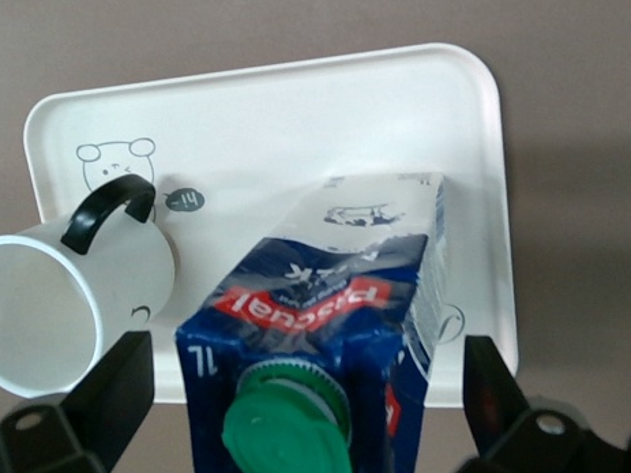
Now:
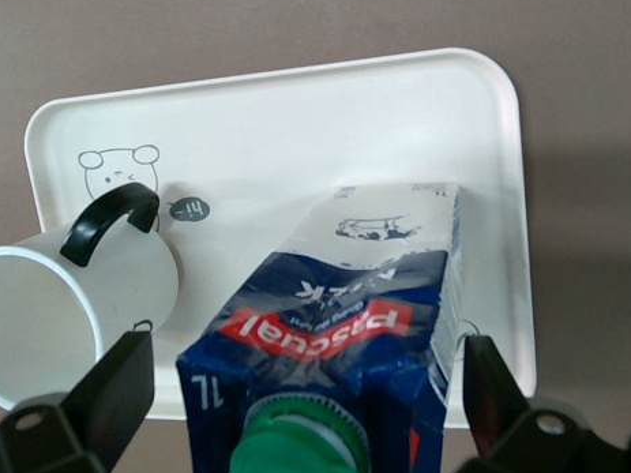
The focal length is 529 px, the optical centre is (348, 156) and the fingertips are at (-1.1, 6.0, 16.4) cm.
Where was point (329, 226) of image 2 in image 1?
[318, 214]
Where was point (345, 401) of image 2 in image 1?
[327, 366]
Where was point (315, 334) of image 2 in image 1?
[302, 310]
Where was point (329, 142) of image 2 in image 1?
[318, 134]
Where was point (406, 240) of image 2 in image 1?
[390, 226]
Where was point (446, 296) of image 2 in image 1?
[428, 278]
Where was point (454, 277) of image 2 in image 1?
[439, 262]
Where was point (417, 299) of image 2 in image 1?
[396, 277]
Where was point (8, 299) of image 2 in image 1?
[11, 286]
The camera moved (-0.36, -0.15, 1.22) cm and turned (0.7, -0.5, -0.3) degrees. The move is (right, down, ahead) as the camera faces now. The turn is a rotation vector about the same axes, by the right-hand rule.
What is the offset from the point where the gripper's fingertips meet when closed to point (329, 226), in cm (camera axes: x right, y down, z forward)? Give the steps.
In image 1: (318, 214)
Lens distortion: small
Without the rotation = (318, 214) rotated by (-0.7, 0.5, 0.3) degrees = (322, 220)
Shift in x = 322 - 329 = -7 px, too small to triangulate
Depth ≈ 23.6 cm
Right of the camera = (x - centre x) * depth / focal length = (329 - 348) * 23.6 / 529 = -0.8 cm
Down from the camera = (y - centre y) * depth / focal length = (226 - 156) * 23.6 / 529 = 3.1 cm
Offset = (right, down, depth) - fingertips = (-0.8, 3.1, 23.6) - (-1.1, 6.0, 16.4) = (0.3, -2.9, 7.2) cm
Between the fingers? no
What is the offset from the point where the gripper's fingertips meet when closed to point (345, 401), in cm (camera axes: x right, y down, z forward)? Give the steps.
In image 1: (327, 366)
Lens distortion: small
Without the rotation = (327, 366) rotated by (-0.7, 0.5, 0.3) degrees = (330, 373)
Shift in y = 373 - 401 = -28 px
Pixels from centre = 373 - 156 = 217 px
Depth = (focal length * move down - pixels from centre * move ahead) / shift = (529 * (-0.15) - 217 * 1.22) / (-28) = (-79.35 - 264.74) / (-28) = -344.09 / (-28) = 12.3 cm
Right of the camera = (x - centre x) * depth / focal length = (345 - 348) * 12.3 / 529 = -0.1 cm
Down from the camera = (y - centre y) * depth / focal length = (401 - 156) * 12.3 / 529 = 5.7 cm
Offset = (right, down, depth) - fingertips = (-0.1, 5.7, 12.3) - (-1.1, 6.0, 16.4) = (1.0, -0.3, -4.1) cm
Between the fingers? maybe
